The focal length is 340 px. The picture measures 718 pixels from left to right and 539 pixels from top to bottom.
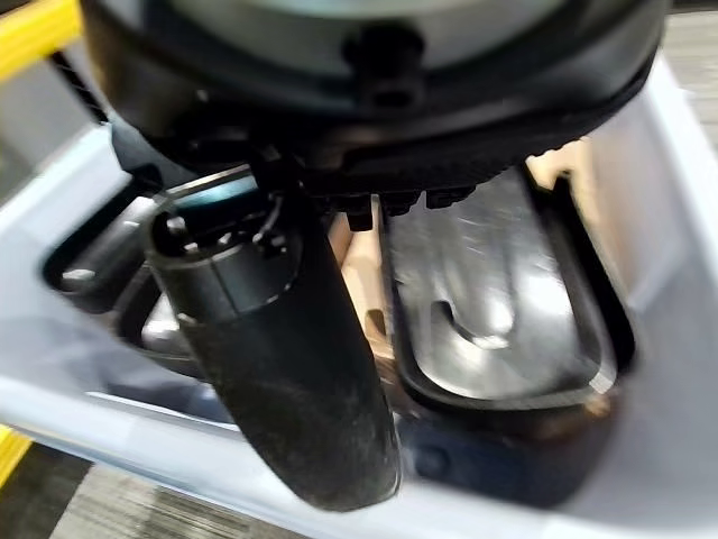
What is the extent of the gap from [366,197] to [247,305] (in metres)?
0.04

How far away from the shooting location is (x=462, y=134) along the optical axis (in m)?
0.06

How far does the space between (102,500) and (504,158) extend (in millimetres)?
748

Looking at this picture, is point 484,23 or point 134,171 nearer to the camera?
point 484,23

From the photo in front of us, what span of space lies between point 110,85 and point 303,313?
0.05 metres

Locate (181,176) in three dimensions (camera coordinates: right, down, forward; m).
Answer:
(-0.035, -0.021, 0.068)

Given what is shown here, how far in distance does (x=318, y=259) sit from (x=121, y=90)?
0.04m

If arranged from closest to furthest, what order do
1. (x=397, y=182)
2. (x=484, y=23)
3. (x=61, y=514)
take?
(x=484, y=23), (x=397, y=182), (x=61, y=514)

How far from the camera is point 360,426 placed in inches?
3.40

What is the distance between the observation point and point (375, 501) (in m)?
0.10

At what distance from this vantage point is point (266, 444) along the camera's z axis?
76mm

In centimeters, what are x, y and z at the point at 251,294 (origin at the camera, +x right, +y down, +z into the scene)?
(-1.8, 0.3, 6.0)

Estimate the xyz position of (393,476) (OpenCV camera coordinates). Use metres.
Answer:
(0.011, 0.061, 0.106)

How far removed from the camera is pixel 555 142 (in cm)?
6.0

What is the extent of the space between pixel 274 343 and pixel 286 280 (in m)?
0.01

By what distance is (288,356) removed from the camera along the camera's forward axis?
2.66 inches

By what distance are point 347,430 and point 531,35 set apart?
0.08 m

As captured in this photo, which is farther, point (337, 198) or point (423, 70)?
point (337, 198)

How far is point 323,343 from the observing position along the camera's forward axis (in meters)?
0.07

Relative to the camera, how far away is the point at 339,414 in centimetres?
8.0

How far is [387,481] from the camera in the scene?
0.341 ft

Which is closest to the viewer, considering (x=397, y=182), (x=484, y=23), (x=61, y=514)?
(x=484, y=23)

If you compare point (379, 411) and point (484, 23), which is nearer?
point (484, 23)
